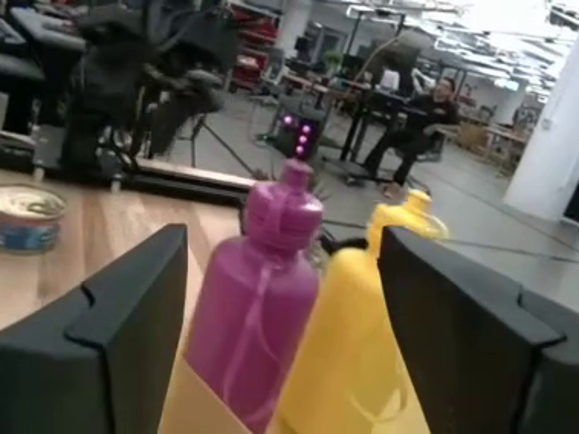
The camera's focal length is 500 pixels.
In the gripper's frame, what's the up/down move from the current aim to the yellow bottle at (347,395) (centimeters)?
Just 21.2 centimetres down.
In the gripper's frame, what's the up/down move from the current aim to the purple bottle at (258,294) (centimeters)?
Just 11.7 centimetres down.
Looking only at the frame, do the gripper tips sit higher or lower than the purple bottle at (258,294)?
In the frame, the gripper tips appear higher than the purple bottle at (258,294).
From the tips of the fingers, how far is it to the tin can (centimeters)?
The tin can is 45.0 centimetres away.
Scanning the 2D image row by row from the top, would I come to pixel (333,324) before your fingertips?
No.
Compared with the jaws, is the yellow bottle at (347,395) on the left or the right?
Should be right.
